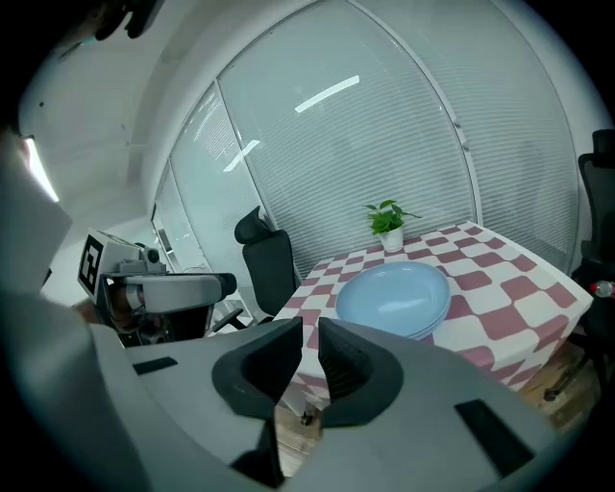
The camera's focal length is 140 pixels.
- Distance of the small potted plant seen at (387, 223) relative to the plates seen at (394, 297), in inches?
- About 12.6 inches, straight-line.
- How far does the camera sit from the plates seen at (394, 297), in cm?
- 31.2 centimeters or so.
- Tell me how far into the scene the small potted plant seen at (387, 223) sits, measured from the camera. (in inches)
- 20.7 inches or so.
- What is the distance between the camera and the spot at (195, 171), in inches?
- 41.4 inches or so.
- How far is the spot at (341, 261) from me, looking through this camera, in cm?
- Its depth is about 70.1 centimeters.
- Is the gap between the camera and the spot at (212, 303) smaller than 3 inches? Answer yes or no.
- No
